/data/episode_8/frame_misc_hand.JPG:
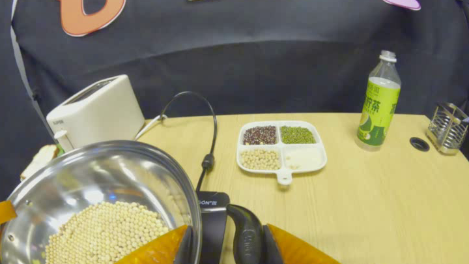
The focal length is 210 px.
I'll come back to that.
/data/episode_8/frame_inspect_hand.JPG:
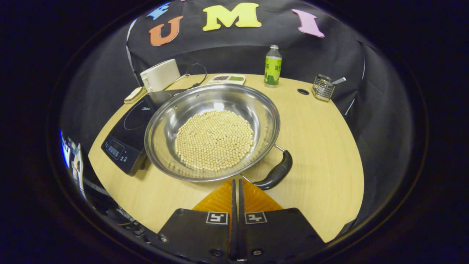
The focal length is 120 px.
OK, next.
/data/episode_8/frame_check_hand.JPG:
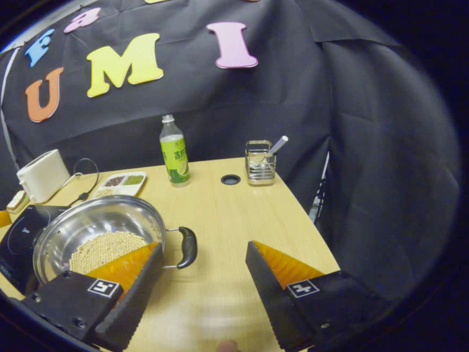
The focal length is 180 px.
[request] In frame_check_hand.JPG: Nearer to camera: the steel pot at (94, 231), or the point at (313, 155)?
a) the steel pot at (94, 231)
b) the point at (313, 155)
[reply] a
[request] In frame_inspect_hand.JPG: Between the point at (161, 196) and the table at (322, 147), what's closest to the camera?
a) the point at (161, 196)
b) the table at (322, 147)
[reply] a
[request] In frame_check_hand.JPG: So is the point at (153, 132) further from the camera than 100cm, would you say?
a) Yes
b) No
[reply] b
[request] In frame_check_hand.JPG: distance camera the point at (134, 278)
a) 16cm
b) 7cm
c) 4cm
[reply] b
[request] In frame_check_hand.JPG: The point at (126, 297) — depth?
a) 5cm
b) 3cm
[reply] a
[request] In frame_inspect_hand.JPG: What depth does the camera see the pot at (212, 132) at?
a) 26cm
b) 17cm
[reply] a
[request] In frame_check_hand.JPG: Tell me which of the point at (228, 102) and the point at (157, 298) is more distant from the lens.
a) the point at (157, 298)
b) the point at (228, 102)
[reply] b
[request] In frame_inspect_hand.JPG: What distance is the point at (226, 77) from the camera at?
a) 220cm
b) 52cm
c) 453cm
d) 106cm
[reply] b
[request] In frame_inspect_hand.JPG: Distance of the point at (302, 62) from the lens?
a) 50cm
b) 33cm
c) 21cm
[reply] a
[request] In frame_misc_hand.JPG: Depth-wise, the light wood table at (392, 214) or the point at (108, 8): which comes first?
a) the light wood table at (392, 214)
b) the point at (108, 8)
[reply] a
